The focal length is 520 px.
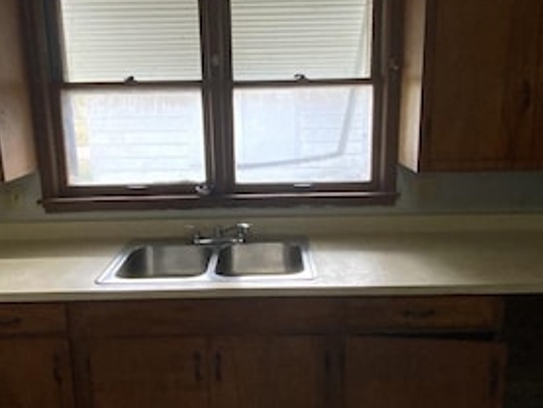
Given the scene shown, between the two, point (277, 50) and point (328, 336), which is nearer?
point (328, 336)

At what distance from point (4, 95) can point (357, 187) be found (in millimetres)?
1532

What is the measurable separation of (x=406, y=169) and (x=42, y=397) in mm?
1733

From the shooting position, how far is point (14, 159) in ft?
6.90

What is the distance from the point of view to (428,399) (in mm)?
1869

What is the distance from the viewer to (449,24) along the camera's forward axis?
6.28 ft

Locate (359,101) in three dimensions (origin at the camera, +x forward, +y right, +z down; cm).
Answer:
(230, 39, -46)

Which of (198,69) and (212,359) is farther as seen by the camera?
(198,69)

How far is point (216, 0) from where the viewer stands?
7.12 feet

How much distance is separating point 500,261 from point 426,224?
0.43 m

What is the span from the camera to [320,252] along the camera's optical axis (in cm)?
217

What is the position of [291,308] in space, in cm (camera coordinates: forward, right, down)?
(184, 7, 37)

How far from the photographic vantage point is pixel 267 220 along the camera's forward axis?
2.37m

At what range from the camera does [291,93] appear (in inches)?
90.3

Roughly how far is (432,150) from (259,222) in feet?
2.68

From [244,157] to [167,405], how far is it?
3.54 ft

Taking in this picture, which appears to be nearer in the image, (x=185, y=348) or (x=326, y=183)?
(x=185, y=348)

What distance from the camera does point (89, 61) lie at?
2.25 metres

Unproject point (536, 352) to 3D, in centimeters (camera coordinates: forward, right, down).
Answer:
(253, 127, 71)

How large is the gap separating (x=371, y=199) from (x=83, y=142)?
1333mm

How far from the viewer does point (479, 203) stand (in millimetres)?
2375
